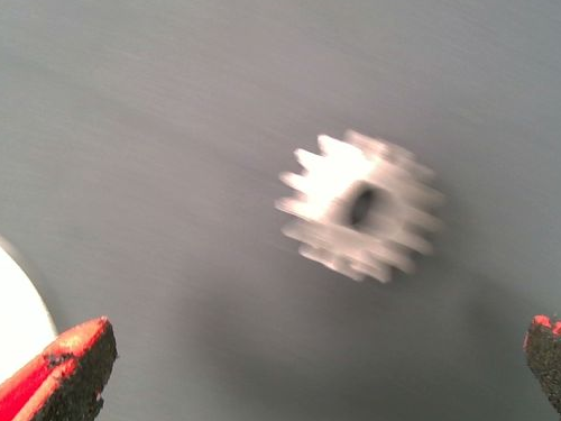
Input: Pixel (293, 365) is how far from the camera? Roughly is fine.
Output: About 16 cm.
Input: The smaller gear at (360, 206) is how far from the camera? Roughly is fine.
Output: About 13 cm.
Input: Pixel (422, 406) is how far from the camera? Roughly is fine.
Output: About 16 cm.
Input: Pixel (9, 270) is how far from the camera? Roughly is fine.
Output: About 16 cm.
